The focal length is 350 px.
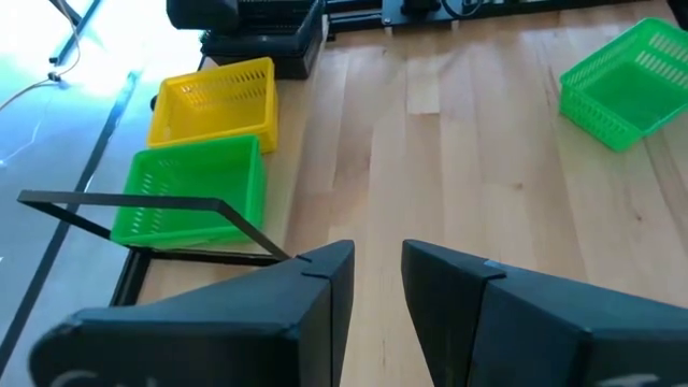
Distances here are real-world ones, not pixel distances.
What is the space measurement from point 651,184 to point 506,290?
46.7 cm

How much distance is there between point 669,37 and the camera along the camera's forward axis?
437 millimetres

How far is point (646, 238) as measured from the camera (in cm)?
36.6

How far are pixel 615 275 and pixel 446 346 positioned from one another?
1.253ft

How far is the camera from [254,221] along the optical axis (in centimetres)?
35.7

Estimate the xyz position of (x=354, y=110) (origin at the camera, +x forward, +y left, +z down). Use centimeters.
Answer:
(54.1, -1.1, -13.5)

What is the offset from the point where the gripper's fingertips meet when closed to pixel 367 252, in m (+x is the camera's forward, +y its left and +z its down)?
(0.313, -0.014, 0.047)

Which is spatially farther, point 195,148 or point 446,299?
point 195,148

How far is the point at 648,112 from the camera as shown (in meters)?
0.435

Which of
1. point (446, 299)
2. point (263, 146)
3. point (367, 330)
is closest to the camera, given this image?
point (446, 299)

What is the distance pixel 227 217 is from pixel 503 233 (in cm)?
30.2

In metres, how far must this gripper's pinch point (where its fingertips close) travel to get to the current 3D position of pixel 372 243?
0.320

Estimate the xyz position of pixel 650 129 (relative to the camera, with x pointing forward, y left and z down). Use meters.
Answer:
(0.379, -0.334, -0.074)

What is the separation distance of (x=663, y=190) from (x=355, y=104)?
1.320ft

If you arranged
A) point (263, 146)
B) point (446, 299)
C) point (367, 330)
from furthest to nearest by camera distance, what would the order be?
1. point (263, 146)
2. point (367, 330)
3. point (446, 299)

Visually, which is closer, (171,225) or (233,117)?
(171,225)

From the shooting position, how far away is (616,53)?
0.455m

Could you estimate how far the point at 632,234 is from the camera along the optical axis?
37.1cm

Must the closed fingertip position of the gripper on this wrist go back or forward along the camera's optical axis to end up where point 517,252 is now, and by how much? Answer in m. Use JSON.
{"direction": "forward", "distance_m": 0.276}

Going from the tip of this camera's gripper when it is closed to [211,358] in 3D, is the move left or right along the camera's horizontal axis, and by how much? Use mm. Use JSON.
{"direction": "left", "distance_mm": 24}

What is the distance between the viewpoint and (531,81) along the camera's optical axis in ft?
1.650

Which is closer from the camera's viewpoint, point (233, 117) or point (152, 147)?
point (152, 147)

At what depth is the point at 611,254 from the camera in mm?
365

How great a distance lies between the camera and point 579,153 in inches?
16.95

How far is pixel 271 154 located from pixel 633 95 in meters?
0.481

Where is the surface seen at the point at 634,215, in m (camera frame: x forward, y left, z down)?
(0.380, -0.318, 0.020)
